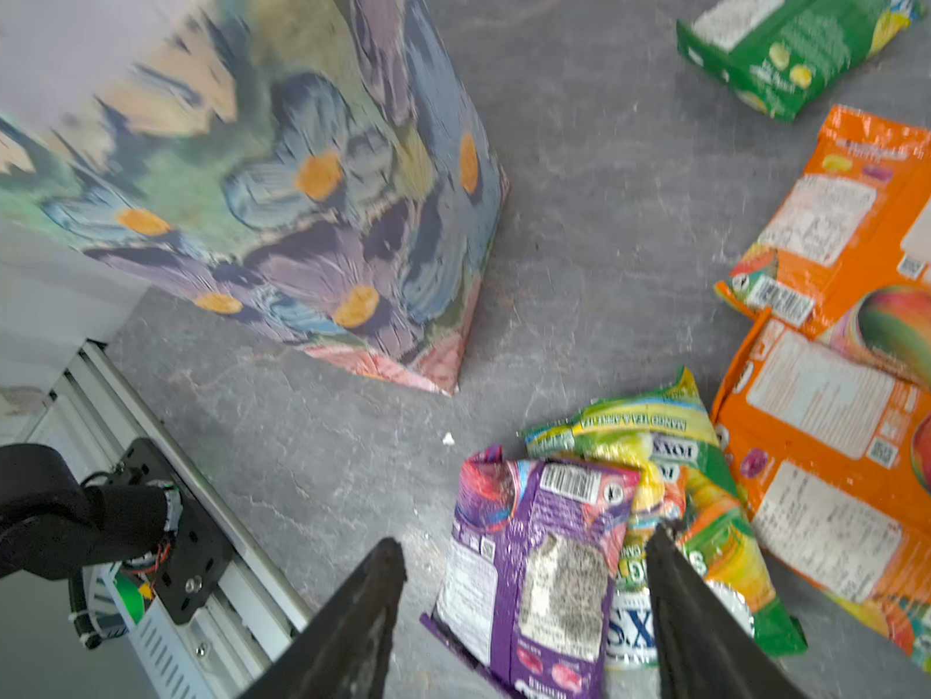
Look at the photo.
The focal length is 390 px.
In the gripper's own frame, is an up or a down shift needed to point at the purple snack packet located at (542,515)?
down
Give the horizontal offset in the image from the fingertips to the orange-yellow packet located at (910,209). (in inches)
right: 9.9 in
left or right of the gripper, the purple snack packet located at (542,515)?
right
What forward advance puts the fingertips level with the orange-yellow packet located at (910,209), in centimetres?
19.3 cm
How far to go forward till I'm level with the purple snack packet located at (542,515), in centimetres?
10.9 cm
